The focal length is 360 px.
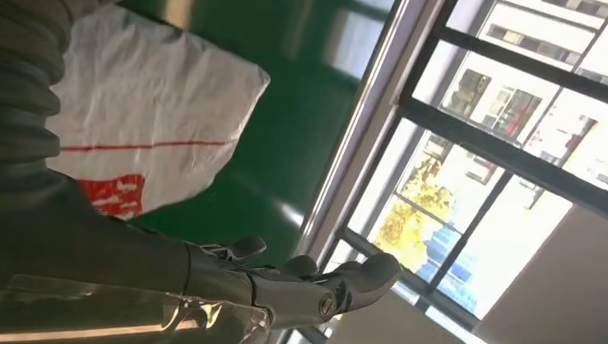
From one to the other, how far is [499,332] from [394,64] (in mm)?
1888

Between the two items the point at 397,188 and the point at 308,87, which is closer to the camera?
the point at 308,87

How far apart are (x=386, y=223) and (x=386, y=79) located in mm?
1169

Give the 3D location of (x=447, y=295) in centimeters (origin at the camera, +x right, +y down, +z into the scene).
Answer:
(107.8, 92.2, 263.9)

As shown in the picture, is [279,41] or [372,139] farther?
[372,139]

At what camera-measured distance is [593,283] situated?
2.06m

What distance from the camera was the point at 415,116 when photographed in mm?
2663

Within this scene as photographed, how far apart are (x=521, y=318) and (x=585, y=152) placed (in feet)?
3.68

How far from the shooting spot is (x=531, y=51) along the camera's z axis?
237.5cm

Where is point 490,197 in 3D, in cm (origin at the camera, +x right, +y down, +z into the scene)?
(131.6, 18.3, 248.8)

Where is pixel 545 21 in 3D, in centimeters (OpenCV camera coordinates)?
(159.5, -99.4, 233.4)

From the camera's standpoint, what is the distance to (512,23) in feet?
7.97

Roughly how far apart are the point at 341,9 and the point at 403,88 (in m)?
2.22

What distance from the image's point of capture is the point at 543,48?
2.34m

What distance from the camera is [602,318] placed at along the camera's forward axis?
2046mm

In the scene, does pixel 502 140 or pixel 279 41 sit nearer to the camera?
pixel 279 41

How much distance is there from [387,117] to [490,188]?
89.1cm

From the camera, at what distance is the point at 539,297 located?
7.039 feet

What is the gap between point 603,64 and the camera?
7.162 ft

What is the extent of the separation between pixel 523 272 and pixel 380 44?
207.8 centimetres

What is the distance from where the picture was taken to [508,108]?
8.009ft
